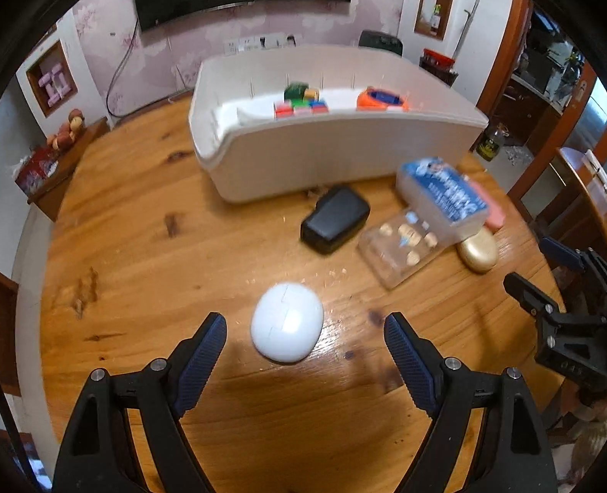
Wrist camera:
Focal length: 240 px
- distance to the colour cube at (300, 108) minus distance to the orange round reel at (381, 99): -5.9 cm
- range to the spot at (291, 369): 14.5 cm
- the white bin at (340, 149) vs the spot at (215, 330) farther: the white bin at (340, 149)
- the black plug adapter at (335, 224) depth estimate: 17.6 cm
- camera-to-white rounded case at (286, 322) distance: 14.0 cm
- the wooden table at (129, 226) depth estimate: 19.8 cm
